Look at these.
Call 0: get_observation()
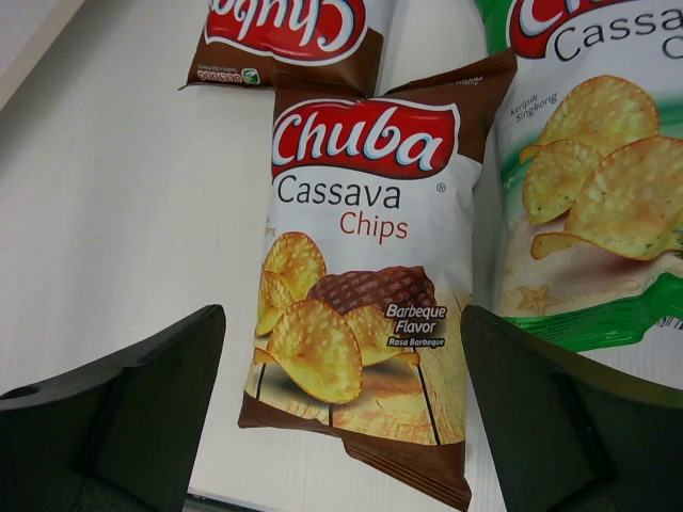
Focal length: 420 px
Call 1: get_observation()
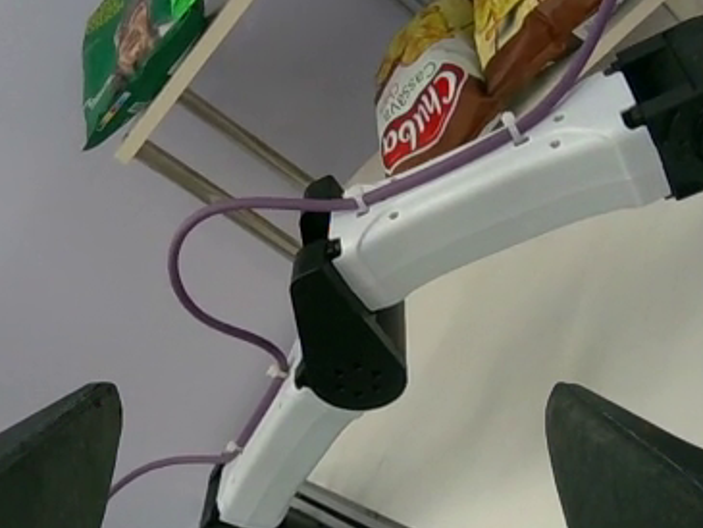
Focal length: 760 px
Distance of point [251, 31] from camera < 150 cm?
yes

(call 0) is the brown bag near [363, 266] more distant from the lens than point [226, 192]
no

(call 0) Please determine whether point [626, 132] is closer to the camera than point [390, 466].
yes

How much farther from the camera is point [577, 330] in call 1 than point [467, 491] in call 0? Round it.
37 cm

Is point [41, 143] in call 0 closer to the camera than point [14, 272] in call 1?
yes

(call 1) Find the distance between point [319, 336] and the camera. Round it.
44 cm

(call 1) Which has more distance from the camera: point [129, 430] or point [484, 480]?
point [129, 430]

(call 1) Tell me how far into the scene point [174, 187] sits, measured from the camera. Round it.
98 cm

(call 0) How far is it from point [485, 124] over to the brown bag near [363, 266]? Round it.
12 cm

